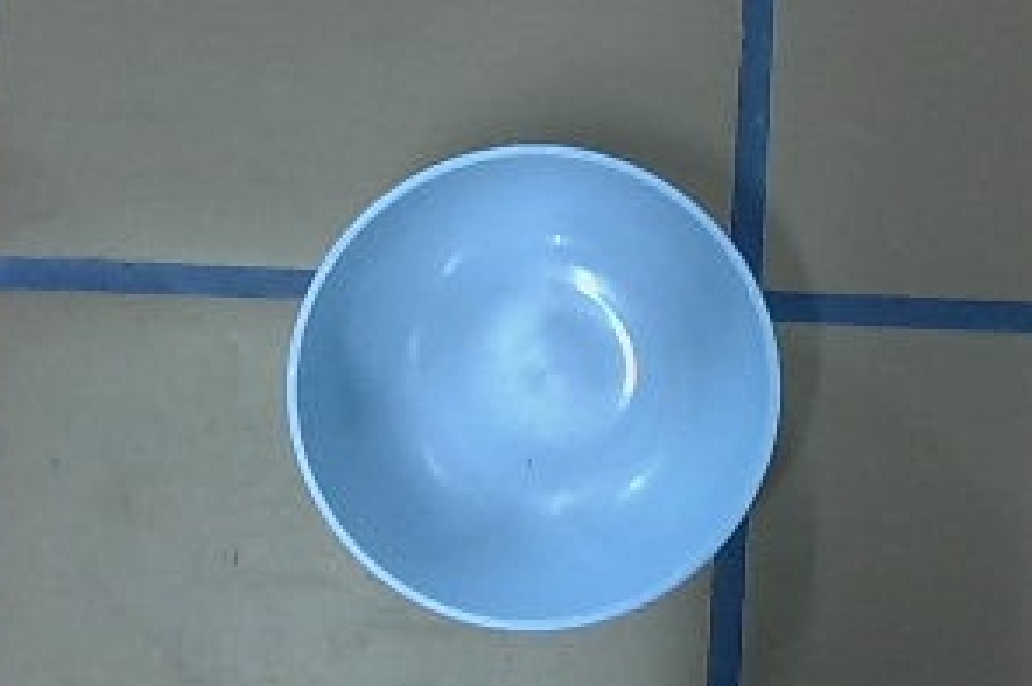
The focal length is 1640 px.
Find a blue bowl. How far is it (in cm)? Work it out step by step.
Location: (533, 358)
Edges: (288, 386), (778, 386)
Size in the image = 778 - 288 = 490 px
True size ≈ 13.8 cm
Distance from the camera = focal length · true size / size in the image = 1640 · 13.8 / 490 = 46.2 cm
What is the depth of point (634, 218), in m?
0.475
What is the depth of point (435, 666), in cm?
50.3
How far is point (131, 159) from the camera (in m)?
0.495
